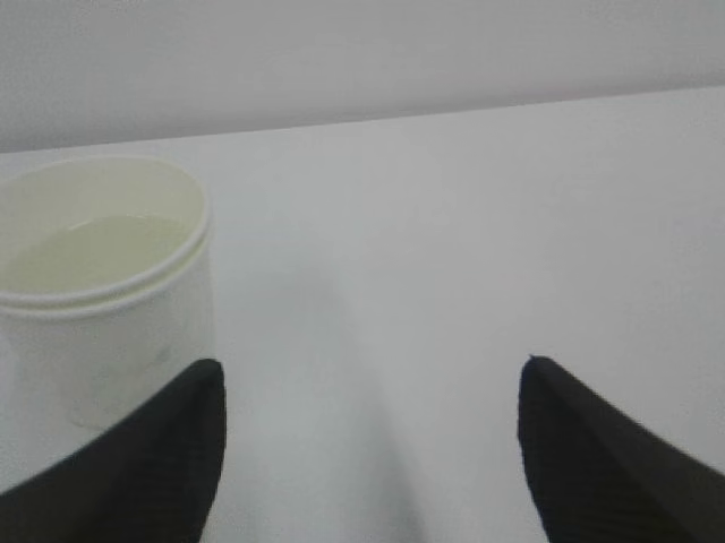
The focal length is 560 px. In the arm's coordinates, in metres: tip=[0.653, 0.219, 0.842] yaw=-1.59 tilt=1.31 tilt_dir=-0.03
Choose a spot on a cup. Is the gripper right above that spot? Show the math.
Cup: pixel (108, 307)
Spot straight below the gripper: below the picture
Offset right in the picture ≈ -0.069 m
Offset up in the picture ≈ 0.031 m
Picture right, in the arm's axes = (cos(yaw), sin(yaw)) = (cos(-1.59), sin(-1.59)) = (-0.019, -1.000)
Picture up, in the arm's axes = (-sin(yaw), cos(yaw)) = (1.000, -0.019)
Move = offset right × picture right + offset up × picture up = -0.069 × (-0.019, -1.000) + 0.031 × (1.000, -0.019) = (0.032, 0.068) m
Goal = tip + move = (0.653, 0.219) + (0.032, 0.068) = (0.685, 0.287) m
Length of the move = √(0.032² + 0.068²) = 0.075 m
Lined up (within 0.02 m)? 0.075 ≥ 0.02, so no
